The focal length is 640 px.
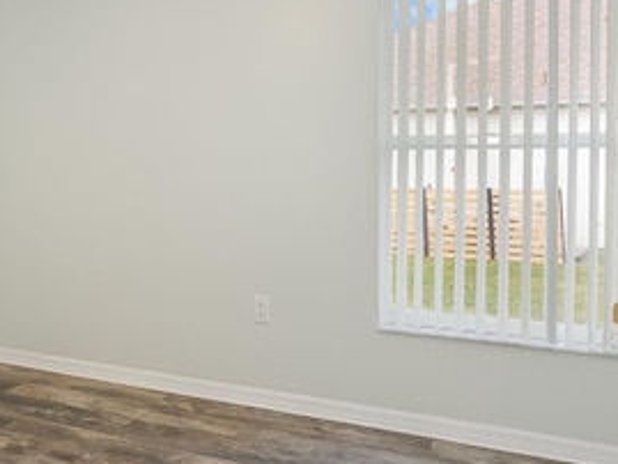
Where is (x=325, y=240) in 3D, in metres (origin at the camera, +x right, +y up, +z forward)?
(0.05, -0.03, 3.05)

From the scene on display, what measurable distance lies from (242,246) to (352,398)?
2.74 ft

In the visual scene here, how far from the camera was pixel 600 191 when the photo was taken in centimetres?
279

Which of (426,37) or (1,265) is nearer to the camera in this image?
(426,37)

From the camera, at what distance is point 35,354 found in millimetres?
3517

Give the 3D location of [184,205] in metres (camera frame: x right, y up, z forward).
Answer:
(-0.64, 0.14, 3.21)

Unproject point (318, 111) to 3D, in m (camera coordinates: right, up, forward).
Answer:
(0.02, 0.56, 2.99)

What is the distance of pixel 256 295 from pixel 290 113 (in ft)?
2.89

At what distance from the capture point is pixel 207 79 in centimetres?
311

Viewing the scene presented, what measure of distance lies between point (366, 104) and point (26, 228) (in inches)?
79.5

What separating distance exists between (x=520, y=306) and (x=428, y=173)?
2.10ft

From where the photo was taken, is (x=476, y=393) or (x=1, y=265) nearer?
(x=476, y=393)

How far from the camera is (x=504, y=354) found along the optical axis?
2911 millimetres

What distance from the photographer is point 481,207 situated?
2.90 meters

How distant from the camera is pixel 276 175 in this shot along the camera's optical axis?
10.1ft

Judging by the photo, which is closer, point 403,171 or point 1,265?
point 403,171

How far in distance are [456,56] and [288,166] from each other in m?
0.85

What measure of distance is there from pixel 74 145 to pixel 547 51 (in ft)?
7.52

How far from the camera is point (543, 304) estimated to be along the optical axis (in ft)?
9.48

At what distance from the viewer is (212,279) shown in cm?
321

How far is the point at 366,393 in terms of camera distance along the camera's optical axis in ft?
10.1
